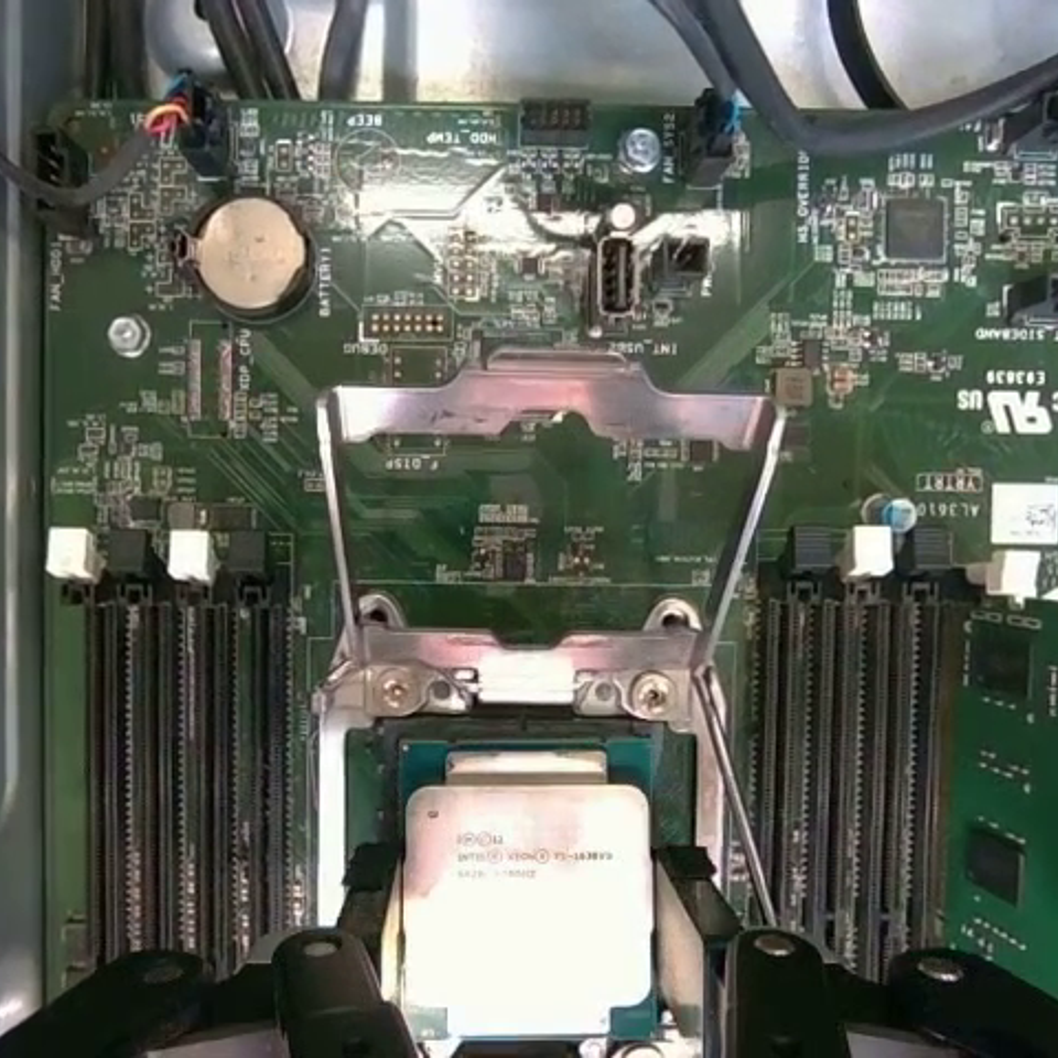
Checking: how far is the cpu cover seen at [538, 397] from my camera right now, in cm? 16
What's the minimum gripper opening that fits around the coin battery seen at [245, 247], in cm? 2
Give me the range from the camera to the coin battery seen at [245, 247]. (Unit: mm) 156
